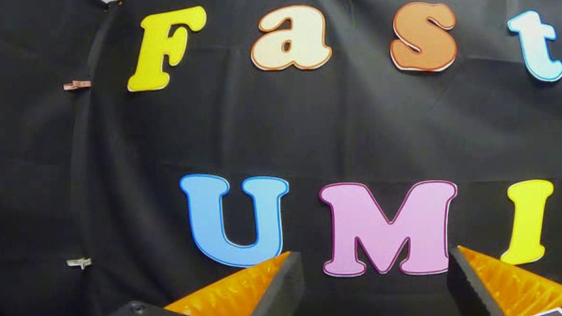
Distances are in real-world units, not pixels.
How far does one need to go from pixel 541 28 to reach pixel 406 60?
0.52m

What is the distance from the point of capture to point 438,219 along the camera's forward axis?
0.73m

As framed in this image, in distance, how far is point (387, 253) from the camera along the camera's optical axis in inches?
30.13

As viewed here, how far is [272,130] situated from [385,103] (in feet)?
1.08

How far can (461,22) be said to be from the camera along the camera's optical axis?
71.6cm

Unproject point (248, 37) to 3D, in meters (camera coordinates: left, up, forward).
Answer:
(0.125, 0.429, 0.903)

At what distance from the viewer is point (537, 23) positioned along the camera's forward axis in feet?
2.07

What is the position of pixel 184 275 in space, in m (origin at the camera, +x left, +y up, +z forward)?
(0.370, -0.471, 0.950)

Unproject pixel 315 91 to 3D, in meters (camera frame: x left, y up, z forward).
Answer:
(-0.094, 0.212, 0.837)

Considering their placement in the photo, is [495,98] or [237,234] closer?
[495,98]

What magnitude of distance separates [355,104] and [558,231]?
0.79 meters

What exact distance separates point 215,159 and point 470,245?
2.587ft

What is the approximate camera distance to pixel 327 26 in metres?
0.83

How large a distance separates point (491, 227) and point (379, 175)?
1.221ft

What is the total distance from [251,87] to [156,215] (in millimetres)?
596

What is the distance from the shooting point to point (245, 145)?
89.1cm

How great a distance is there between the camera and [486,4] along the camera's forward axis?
690 millimetres

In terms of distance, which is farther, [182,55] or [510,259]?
[182,55]

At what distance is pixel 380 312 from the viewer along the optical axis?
766mm

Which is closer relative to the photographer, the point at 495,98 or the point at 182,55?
the point at 495,98

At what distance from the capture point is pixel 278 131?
2.833ft
